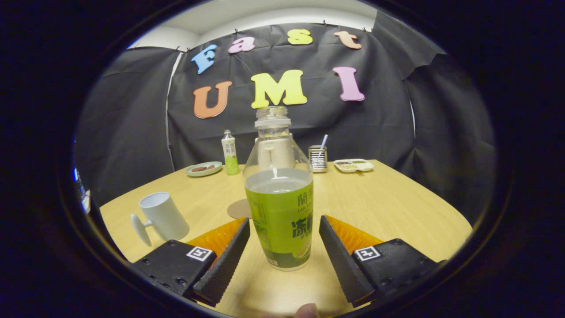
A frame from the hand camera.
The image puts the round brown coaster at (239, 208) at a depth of 31.0 cm.
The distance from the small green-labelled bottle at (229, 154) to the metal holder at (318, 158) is 36.8 cm.
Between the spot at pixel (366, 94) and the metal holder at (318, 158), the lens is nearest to the metal holder at (318, 158).
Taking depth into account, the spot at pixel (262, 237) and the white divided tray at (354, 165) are 48.0 cm apart.
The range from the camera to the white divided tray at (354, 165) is 50.3 cm.
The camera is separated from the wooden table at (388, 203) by 25.4 cm.
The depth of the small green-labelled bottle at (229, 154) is 57.7 cm.
